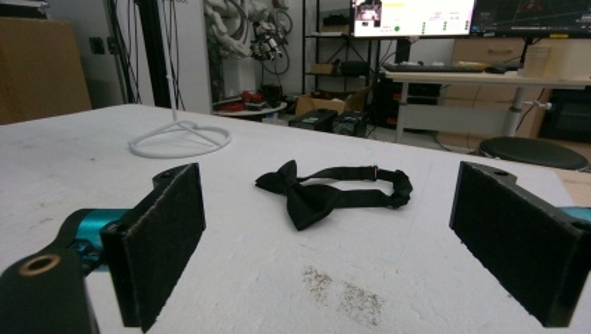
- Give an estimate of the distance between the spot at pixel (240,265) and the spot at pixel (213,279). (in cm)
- approximately 2 centimetres
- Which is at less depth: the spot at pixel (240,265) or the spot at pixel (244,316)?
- the spot at pixel (244,316)
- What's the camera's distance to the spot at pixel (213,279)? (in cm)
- approximately 19 centimetres
